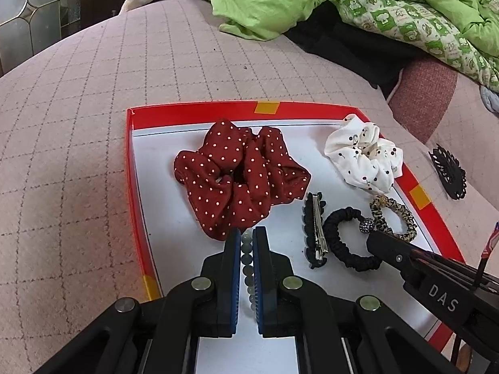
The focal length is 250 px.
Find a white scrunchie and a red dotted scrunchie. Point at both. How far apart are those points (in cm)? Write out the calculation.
White scrunchie: pixel (368, 161), depth: about 21.3 cm
Red dotted scrunchie: pixel (240, 172), depth: about 15.5 cm
Offset across the image: about 11.8 cm
Depth offset = 21.3 - 15.5 = 5.8 cm
Distance = sqrt(offset across the image^2 + depth offset^2) = sqrt(11.8^2 + 5.8^2) = 13.1 cm
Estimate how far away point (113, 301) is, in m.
0.113
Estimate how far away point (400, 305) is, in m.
0.155
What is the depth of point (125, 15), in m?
0.342
